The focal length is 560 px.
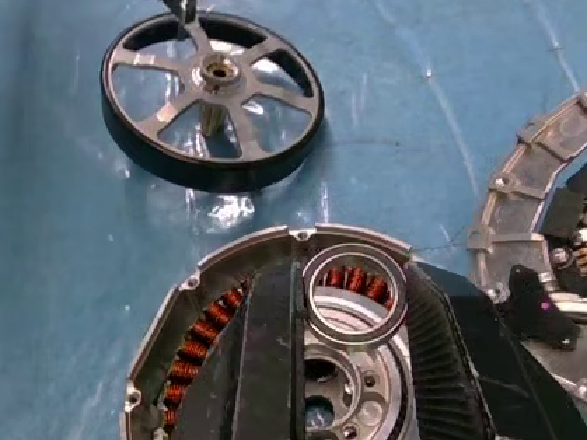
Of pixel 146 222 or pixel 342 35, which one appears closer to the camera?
pixel 146 222

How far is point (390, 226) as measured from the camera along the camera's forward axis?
0.657 feet

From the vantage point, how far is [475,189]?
0.207m

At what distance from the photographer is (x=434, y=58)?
0.246 metres

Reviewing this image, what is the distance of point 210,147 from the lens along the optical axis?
0.209m

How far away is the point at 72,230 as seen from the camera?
0.642 ft

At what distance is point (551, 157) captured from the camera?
0.151m

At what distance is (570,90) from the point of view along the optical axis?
9.09 inches

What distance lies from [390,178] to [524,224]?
7.0cm

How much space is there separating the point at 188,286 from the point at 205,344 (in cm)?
1.6

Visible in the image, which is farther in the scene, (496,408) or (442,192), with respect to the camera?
(442,192)

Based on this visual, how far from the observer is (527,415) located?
63 millimetres

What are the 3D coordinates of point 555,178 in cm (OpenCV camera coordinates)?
(7.0, -1.1, 15.0)

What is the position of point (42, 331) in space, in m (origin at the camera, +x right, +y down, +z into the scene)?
(-0.080, 0.036, 0.175)

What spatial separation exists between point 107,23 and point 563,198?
0.213 m

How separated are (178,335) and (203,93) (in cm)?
9.3

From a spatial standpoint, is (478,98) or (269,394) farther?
(478,98)
